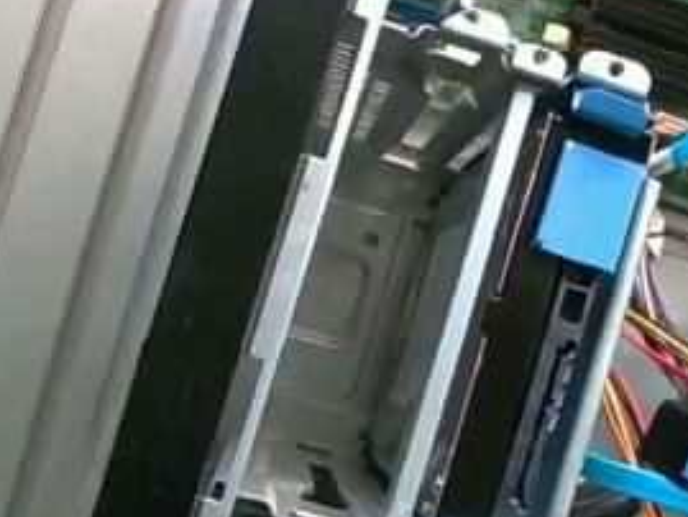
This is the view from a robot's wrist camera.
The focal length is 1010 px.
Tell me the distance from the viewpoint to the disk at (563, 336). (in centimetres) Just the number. 23
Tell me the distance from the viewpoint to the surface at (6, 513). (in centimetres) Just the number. 37
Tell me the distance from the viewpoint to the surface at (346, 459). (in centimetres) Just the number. 35
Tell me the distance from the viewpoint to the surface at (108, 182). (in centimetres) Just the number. 38
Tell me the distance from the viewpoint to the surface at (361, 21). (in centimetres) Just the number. 22
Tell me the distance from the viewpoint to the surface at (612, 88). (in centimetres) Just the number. 23
